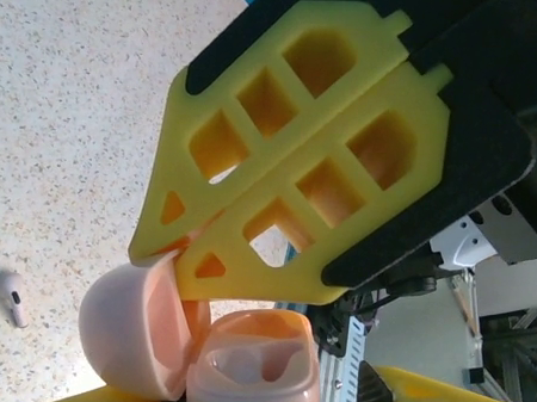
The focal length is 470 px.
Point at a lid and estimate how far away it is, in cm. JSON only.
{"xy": [135, 333], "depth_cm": 6.7}
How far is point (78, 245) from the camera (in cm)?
31.8
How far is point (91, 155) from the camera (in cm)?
34.7
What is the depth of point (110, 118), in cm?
37.1
